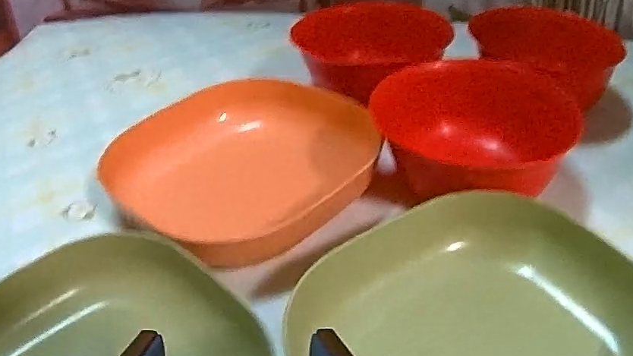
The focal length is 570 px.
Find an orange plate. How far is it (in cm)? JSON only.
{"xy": [239, 169], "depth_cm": 35.7}
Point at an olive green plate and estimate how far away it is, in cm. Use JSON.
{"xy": [475, 286], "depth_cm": 24.4}
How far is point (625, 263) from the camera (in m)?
0.203
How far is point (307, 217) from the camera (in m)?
0.271
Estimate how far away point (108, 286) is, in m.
0.277
